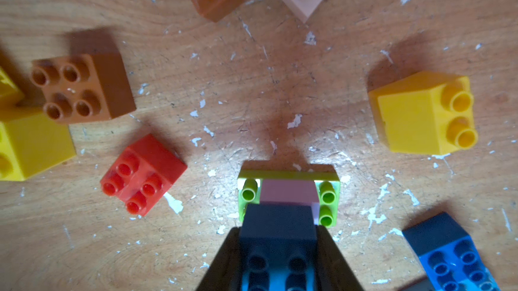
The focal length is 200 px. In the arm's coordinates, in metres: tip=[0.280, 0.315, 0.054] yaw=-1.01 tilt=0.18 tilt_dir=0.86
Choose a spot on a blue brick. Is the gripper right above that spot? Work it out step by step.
Blue brick: pixel (278, 236)
Where the gripper would land: (279, 237)
Gap right in the picture ≈ 0.000 m
Gap up in the picture ≈ 0.017 m
Picture right, in the arm's axes = (cos(yaw), sin(yaw)) = (cos(-1.01), sin(-1.01)) = (0.532, -0.847)
Picture up, in the arm's axes = (-sin(yaw), cos(yaw)) = (0.847, 0.532)
Move = gap right * picture right + gap up * picture up = 0.000 * (0.532, -0.847) + 0.017 * (0.847, 0.532) = (0.014, 0.009) m
Target = tip + move = (0.280, 0.315) + (0.014, 0.009) = (0.294, 0.324) m
Distance to move = sqrt(0.014^2 + 0.009^2) = 0.017 m
Lined up (within 0.02 m)? 0.017 < 0.02, so yes
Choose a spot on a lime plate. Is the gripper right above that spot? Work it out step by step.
Lime plate: pixel (328, 196)
Where the gripper would land: (279, 237)
Gap right in the picture ≈ 0.028 m
Gap up in the picture ≈ 0.001 m
Picture right, in the arm's axes = (cos(yaw), sin(yaw)) = (cos(-1.01), sin(-1.01)) = (0.532, -0.847)
Picture up, in the arm's axes = (-sin(yaw), cos(yaw)) = (0.847, 0.532)
Move = gap right * picture right + gap up * picture up = 0.028 * (0.532, -0.847) + 0.001 * (0.847, 0.532) = (0.016, -0.023) m
Target = tip + move = (0.280, 0.315) + (0.016, -0.023) = (0.296, 0.292) m
Distance to move = sqrt(0.016^2 + (-0.023)^2) = 0.028 m
Lined up (within 0.02 m)? 0.028 >= 0.02, so no
